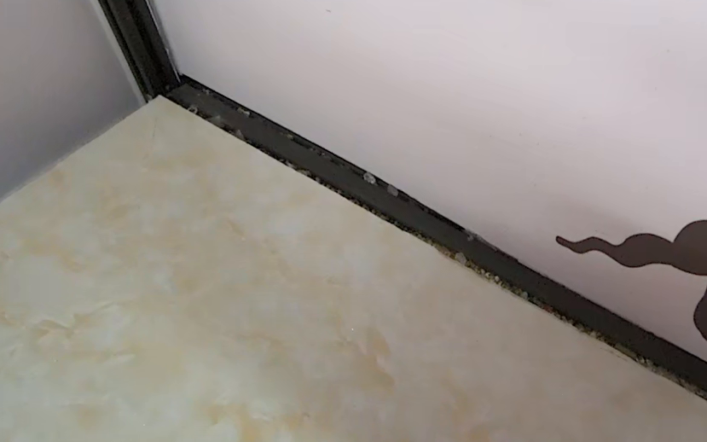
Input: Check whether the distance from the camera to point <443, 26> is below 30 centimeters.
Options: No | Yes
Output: No
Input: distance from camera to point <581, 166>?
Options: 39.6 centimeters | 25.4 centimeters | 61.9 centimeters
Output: 39.6 centimeters
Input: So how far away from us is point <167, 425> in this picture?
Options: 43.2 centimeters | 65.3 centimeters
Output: 43.2 centimeters
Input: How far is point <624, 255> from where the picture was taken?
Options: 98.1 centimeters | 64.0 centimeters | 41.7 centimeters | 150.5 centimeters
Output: 41.7 centimeters
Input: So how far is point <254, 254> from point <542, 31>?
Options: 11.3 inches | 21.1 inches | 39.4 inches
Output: 11.3 inches
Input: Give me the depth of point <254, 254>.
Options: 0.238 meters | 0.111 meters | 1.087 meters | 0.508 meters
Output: 0.508 meters
